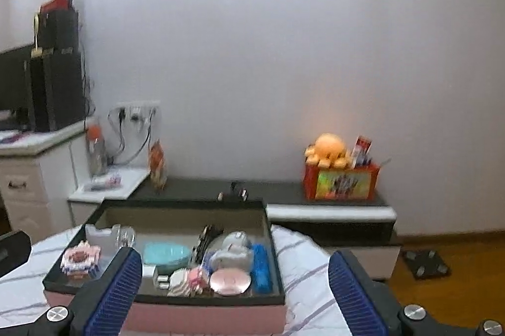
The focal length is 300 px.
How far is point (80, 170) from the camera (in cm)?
137.9
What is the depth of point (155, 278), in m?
0.35
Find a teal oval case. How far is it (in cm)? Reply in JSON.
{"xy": [165, 255], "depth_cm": 39.3}
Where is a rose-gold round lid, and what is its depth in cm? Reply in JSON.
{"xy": [231, 282], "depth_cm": 31.8}
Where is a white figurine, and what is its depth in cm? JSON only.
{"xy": [234, 256], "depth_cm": 37.1}
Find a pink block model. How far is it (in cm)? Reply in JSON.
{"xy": [81, 259], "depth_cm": 33.6}
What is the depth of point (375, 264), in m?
1.24
